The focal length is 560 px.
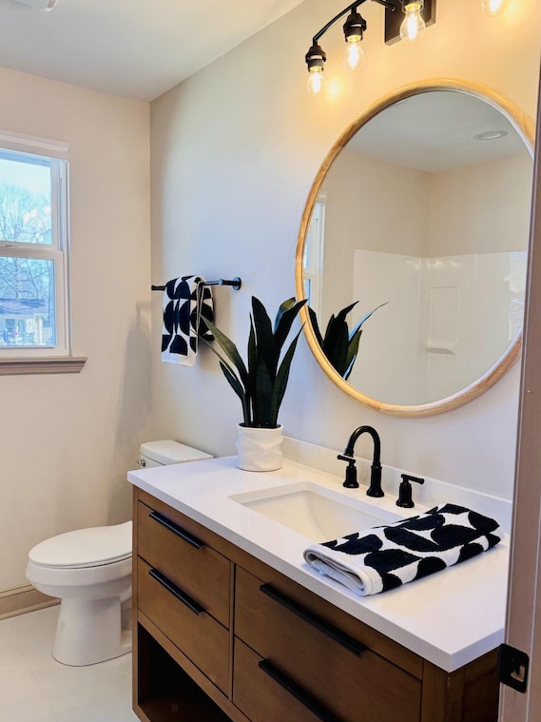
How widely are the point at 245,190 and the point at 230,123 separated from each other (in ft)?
1.06

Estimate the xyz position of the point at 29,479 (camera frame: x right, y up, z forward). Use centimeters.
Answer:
(-116, -58, 270)

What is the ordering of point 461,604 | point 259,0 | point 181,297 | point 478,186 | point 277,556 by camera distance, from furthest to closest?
point 181,297
point 259,0
point 478,186
point 277,556
point 461,604

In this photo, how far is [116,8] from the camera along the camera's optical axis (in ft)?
6.76

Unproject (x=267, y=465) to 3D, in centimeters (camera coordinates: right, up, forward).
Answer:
(-1, -36, 193)

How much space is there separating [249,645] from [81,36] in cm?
230

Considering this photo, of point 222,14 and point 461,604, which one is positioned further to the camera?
point 222,14

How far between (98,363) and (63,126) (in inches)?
45.5

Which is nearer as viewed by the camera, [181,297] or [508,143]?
[508,143]

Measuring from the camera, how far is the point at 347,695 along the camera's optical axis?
1.06m

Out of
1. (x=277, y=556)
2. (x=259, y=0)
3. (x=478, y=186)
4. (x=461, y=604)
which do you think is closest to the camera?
(x=461, y=604)

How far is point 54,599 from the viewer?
9.11ft

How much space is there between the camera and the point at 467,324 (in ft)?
5.01

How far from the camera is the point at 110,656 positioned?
7.67 ft

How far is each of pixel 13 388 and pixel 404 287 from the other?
190 centimetres

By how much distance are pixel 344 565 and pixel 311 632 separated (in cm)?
19

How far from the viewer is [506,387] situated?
1.43 m

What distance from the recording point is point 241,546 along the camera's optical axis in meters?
1.35

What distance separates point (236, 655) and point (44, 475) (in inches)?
67.7

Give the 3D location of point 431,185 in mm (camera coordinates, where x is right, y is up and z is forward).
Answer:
(460, 504, 1631)

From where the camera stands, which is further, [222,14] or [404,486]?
[222,14]

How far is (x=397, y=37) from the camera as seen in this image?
1.66 meters

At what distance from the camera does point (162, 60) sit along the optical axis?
2.47 m
